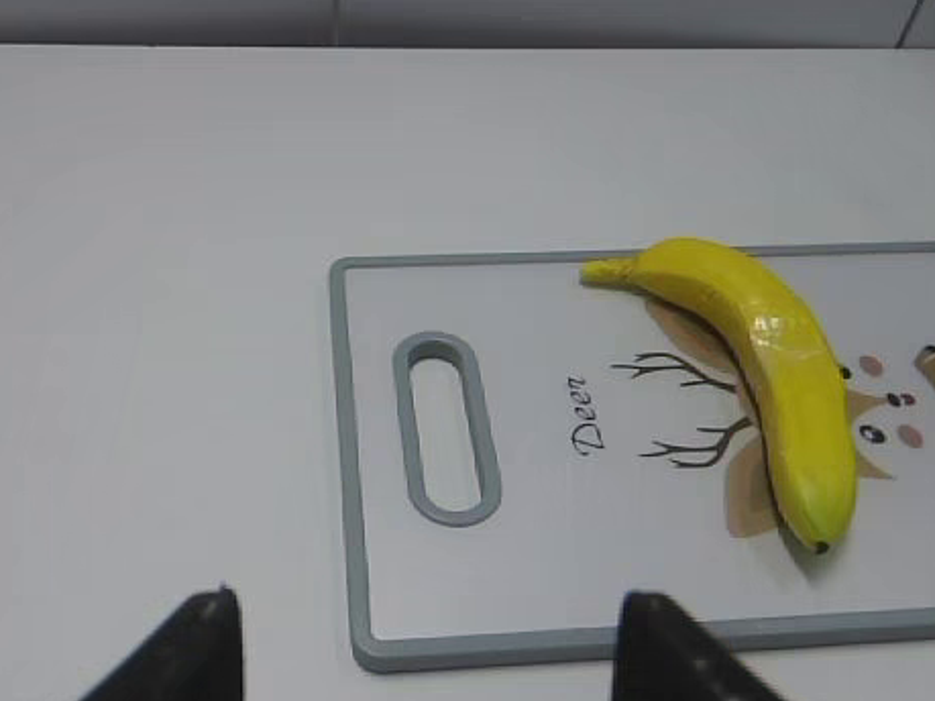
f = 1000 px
Which of the image's two halves, right or left, should you print if you want the banana in the print?
Right
After a vertical cut through the gripper's center, which piece, right or left, should I keep to get rid of the banana?
Left
